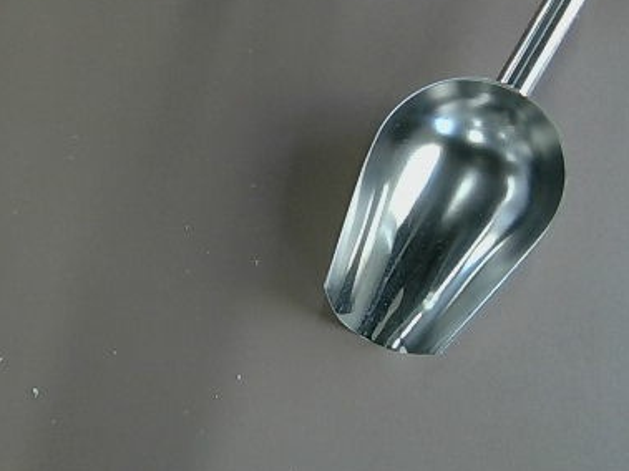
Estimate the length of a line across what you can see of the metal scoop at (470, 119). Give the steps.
Physical size ~ 8.2 cm
Edge pixels: (416, 93), (563, 166)
Size in the image = sqrt((563 - 416)**2 + (166 - 93)**2) = 164 px
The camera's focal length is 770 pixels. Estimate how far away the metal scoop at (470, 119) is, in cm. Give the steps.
Distance = focal length * physical size / size in the image = 770 * 8.2 / 164 = 38.5 cm
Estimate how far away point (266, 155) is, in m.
0.435
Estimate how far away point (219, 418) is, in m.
0.422
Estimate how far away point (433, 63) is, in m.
0.435
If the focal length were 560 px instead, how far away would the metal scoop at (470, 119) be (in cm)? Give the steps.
Distance = focal length * physical size / size in the image = 560 * 8.2 / 164 = 28.0 cm
